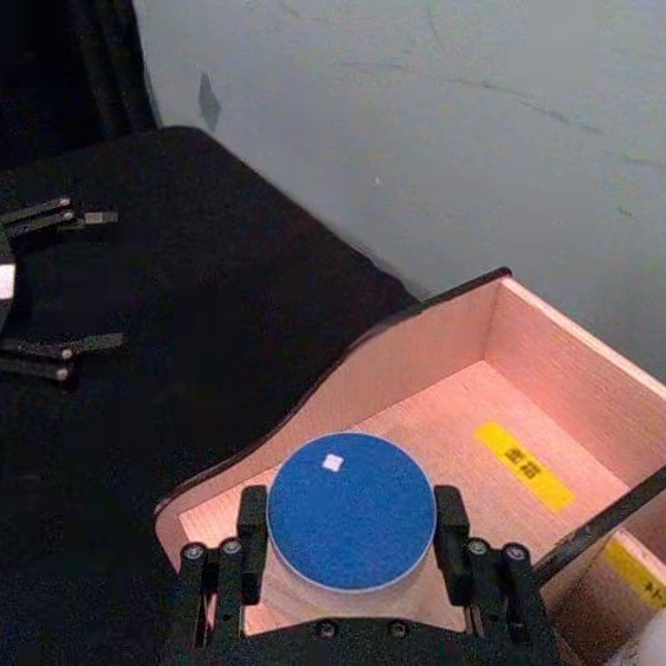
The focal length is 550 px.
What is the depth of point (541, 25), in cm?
27.5
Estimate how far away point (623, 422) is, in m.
0.221
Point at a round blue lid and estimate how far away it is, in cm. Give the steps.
Position in the image: (351, 512)
Endpoints: (268, 512), (434, 512)
Apparent size = 434 − 268 = 166 px
Physical size ≈ 4.6 cm
Depth = focal length × physical size / apparent size = 550 × 4.6 / 166 = 15.2 cm
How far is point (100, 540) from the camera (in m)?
0.314
